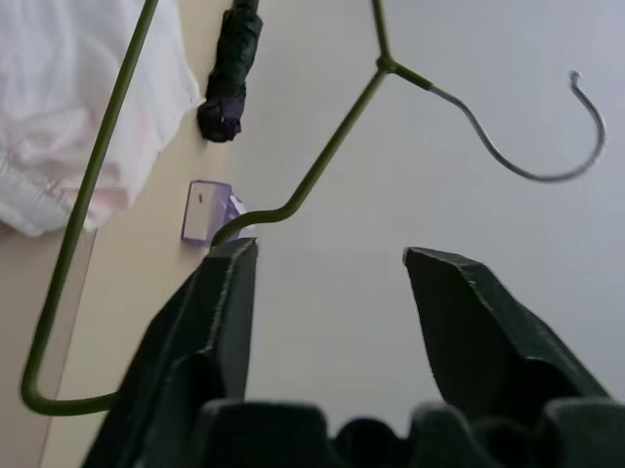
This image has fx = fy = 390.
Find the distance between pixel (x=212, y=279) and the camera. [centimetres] Roughly 7.1 centimetres.
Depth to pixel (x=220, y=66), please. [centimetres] That's 59.4 centimetres.
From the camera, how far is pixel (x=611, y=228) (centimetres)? Looks like 71.2 centimetres.
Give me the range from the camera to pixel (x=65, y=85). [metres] The depth is 0.242 metres.
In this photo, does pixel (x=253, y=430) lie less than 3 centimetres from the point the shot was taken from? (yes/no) No
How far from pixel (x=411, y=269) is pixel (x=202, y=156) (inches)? Roughly 22.0 inches in a straight line.
